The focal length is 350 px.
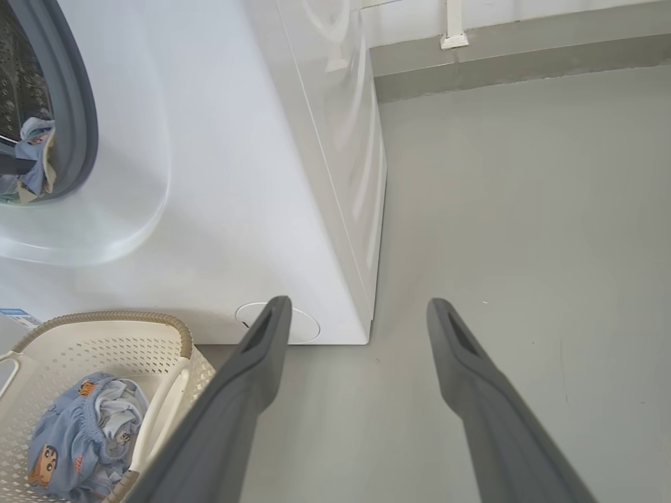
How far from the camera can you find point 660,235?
45.4 centimetres

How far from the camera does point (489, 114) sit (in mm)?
730

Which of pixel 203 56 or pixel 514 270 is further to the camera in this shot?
pixel 514 270

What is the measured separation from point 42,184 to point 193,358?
0.738ft

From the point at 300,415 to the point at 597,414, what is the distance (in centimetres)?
33.7

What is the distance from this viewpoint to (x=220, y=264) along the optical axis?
358mm

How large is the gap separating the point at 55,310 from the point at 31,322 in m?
0.088

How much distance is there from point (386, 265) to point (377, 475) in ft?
0.953

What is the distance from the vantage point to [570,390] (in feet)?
1.214

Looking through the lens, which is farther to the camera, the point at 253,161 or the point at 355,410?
the point at 355,410

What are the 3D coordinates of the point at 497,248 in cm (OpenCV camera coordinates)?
(24.9, -0.5, 51.7)

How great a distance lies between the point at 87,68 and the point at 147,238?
0.154 meters

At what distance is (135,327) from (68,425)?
143 millimetres

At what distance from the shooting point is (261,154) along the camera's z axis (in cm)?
24.4

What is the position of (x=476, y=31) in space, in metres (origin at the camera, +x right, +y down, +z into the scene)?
(0.372, -0.584, 0.873)

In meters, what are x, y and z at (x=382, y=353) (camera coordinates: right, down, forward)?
(0.064, 0.136, 0.460)

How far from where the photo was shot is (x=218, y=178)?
0.267 m

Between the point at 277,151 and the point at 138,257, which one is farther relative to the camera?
the point at 138,257

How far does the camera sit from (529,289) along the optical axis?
0.460 m

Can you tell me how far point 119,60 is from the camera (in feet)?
0.733

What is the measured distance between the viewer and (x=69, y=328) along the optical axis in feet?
1.558

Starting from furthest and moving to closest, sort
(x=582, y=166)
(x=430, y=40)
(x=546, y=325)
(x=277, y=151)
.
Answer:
(x=430, y=40) → (x=582, y=166) → (x=546, y=325) → (x=277, y=151)

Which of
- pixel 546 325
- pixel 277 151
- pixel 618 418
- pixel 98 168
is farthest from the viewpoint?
pixel 546 325
